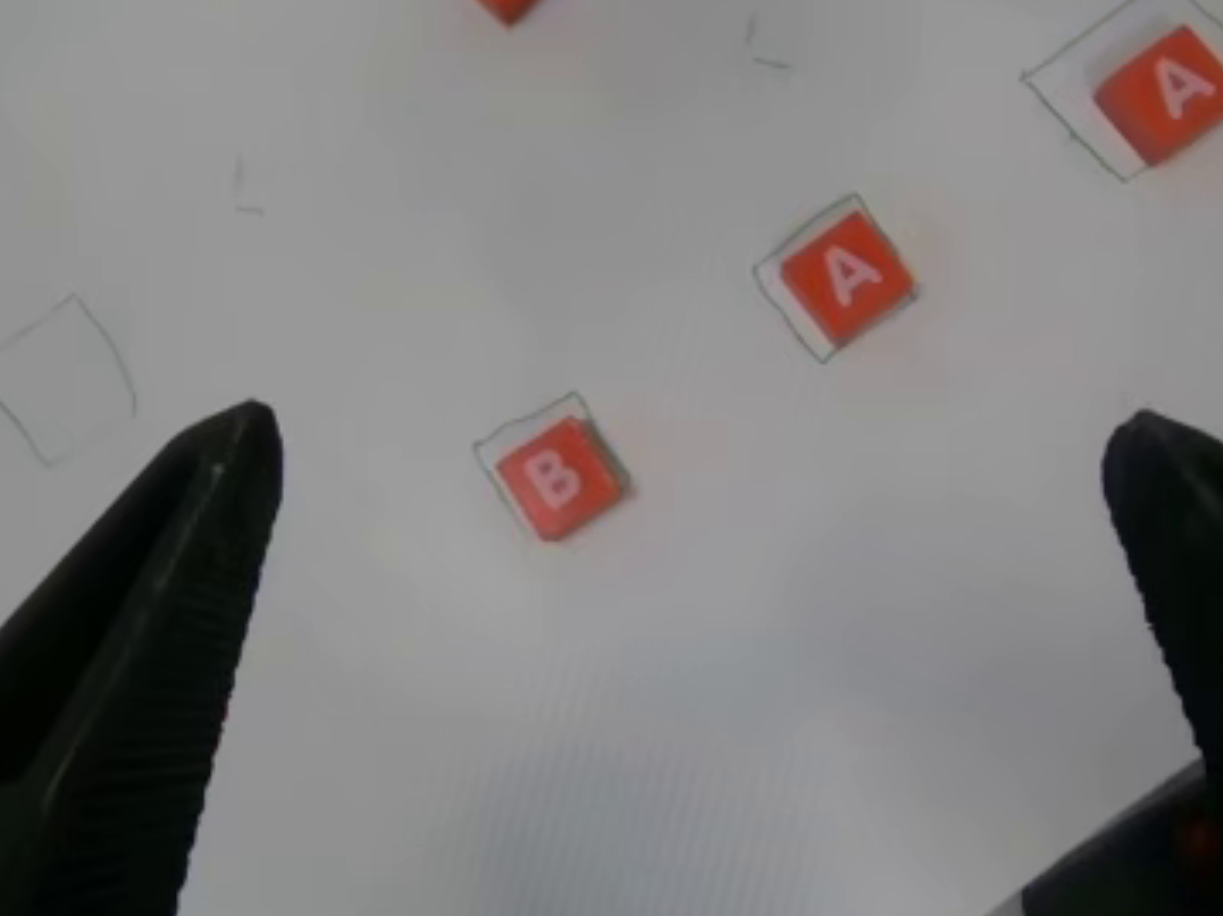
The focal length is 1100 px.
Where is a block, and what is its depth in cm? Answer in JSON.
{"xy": [1170, 93], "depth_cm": 33.8}
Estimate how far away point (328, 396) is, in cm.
37.9
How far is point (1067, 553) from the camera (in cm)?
34.4
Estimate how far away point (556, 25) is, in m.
0.378
